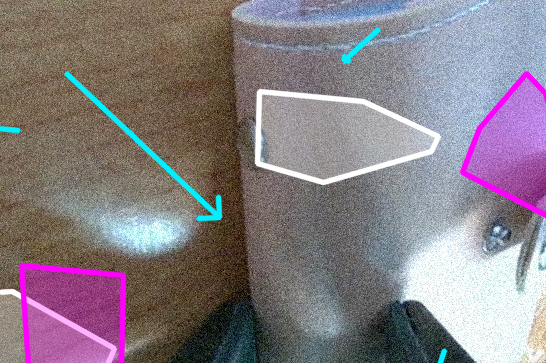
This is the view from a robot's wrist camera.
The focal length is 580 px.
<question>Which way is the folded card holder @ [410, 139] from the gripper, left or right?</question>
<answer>Right, as far as I can tell.</answer>
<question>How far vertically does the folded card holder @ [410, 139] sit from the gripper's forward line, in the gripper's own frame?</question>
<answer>Go 0.037 m up.</answer>
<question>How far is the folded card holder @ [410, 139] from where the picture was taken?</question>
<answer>Estimated at 0.079 m.</answer>
